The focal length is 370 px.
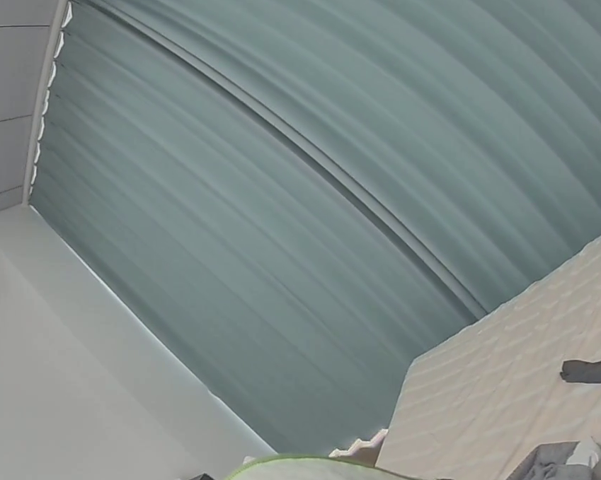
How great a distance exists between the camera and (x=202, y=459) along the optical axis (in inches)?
74.14

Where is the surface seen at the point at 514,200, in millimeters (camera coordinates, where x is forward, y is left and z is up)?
(1313, -781, 164)

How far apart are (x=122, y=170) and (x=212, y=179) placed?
614 millimetres

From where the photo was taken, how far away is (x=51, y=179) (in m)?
2.200

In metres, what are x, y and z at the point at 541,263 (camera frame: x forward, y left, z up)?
(1.332, -0.922, -0.053)

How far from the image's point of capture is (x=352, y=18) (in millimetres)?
1305

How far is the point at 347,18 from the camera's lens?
1311 mm

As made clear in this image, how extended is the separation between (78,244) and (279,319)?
5.190 ft

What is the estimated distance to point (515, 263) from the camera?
1373 mm

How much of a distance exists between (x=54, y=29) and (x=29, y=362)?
212.8cm

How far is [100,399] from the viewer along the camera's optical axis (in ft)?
6.608

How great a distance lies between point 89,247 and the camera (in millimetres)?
2252

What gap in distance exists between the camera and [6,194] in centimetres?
214.8

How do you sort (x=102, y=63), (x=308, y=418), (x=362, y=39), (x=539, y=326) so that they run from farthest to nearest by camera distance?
(x=308, y=418), (x=102, y=63), (x=362, y=39), (x=539, y=326)

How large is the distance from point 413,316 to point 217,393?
1382 millimetres

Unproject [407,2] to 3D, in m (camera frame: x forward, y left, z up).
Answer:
(1.225, -0.403, 0.833)

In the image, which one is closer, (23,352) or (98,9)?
(98,9)

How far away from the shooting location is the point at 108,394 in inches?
77.31

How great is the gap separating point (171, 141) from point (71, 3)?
1061 mm

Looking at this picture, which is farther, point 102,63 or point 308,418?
point 308,418

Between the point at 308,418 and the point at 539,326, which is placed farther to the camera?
the point at 308,418

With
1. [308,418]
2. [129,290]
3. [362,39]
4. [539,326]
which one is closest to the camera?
[539,326]

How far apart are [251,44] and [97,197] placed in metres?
1.332
